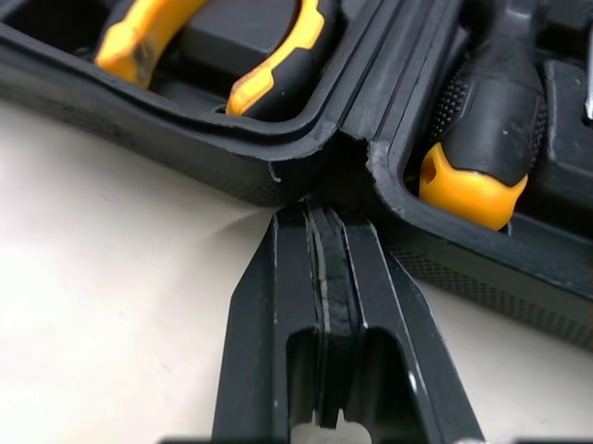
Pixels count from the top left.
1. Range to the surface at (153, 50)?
Around 0.097 m.
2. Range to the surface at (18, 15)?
Around 0.095 m.
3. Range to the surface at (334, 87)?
Around 0.081 m.
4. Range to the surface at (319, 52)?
Around 0.092 m.
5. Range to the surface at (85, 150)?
Around 0.110 m.
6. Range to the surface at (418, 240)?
Around 0.072 m.
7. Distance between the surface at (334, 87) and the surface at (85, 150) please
Around 0.079 m.
